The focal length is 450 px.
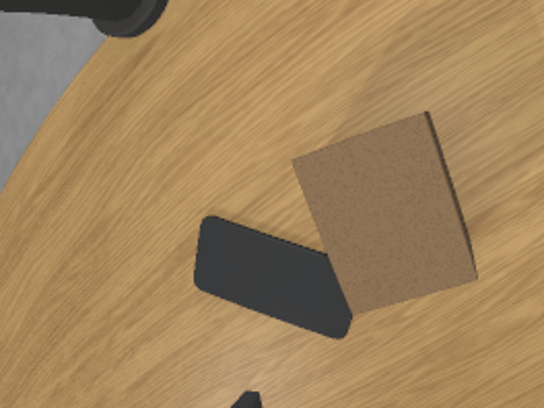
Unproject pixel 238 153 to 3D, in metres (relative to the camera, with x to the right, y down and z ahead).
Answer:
(-0.030, -0.043, 0.391)

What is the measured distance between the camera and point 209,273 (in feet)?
1.37

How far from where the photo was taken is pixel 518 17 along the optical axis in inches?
11.21

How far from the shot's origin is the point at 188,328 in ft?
1.49

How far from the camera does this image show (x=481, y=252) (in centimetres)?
33.2

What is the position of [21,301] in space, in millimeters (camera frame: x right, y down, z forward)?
(-357, 120, 558)

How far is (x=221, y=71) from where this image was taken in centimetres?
38.1

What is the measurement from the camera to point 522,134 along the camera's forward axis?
302 millimetres

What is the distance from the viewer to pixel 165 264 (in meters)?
0.45

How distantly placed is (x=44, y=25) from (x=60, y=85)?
21.8 centimetres

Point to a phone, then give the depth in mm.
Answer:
(270, 277), 396 mm

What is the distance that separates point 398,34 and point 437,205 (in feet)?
0.50

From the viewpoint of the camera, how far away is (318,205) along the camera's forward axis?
0.904 ft

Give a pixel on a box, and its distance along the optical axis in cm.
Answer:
(388, 215), 26.1 cm
